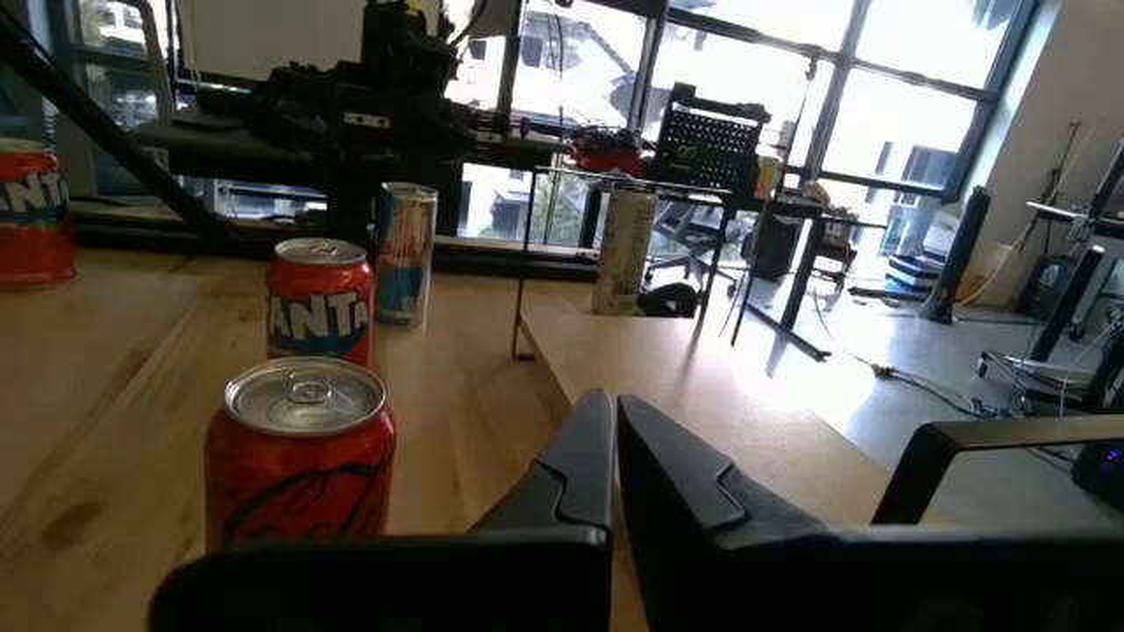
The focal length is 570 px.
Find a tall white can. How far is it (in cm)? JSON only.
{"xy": [629, 218], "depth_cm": 65.5}
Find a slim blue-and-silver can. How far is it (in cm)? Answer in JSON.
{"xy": [408, 201], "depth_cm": 52.3}
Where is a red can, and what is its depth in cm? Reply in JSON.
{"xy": [37, 243], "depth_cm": 48.7}
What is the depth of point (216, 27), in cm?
224.7
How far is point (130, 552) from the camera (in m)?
0.28
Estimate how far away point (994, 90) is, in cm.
439.5
